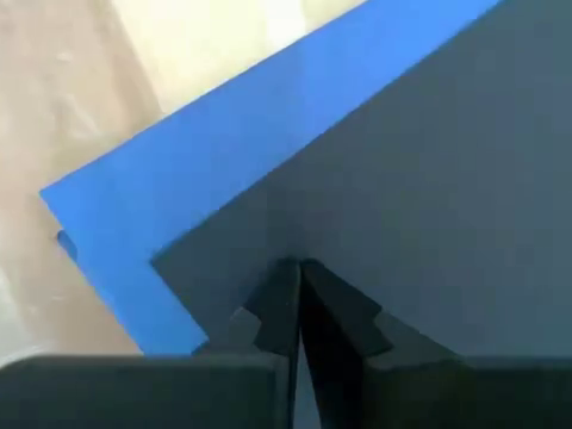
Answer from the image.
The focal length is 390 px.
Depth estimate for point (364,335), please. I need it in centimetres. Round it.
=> 7 centimetres.
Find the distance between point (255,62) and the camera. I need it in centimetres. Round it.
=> 10 centimetres.
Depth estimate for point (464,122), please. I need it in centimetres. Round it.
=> 11 centimetres.
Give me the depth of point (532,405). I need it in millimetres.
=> 37 millimetres.
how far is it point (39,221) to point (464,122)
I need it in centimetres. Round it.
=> 12 centimetres.
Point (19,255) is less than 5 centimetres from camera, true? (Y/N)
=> N.
